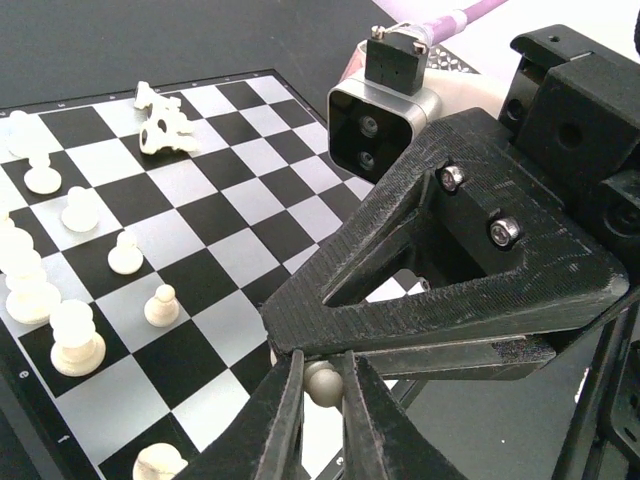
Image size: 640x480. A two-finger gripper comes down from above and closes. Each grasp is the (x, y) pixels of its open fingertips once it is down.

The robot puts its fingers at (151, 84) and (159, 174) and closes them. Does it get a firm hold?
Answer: Yes

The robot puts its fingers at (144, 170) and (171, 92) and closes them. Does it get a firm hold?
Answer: Yes

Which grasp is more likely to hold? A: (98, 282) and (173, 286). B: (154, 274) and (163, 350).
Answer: B

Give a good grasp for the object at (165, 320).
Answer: [[161, 282], [163, 340]]

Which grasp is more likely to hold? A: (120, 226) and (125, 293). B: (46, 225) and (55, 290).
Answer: A

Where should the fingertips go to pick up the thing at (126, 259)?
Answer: [[93, 232], [155, 283]]

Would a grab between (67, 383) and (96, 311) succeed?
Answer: Yes

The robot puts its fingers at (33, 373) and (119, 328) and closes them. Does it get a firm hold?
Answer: Yes

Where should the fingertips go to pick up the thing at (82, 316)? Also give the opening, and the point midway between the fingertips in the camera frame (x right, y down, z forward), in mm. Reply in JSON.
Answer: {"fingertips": [[46, 391], [111, 308]], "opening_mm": 38, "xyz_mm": [-97, 42, 157]}

